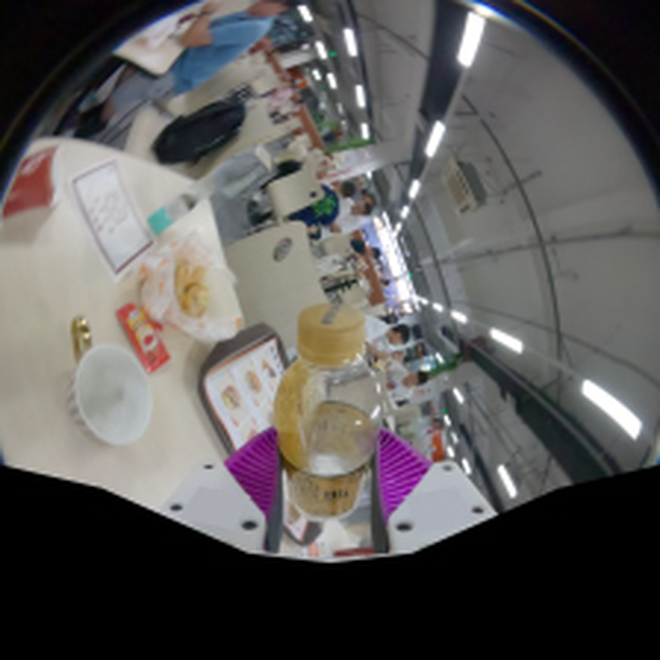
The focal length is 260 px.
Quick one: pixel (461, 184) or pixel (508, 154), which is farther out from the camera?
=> Pixel (461, 184).
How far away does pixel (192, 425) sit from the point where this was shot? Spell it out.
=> Eleven inches.
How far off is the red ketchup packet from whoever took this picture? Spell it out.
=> Ten inches.
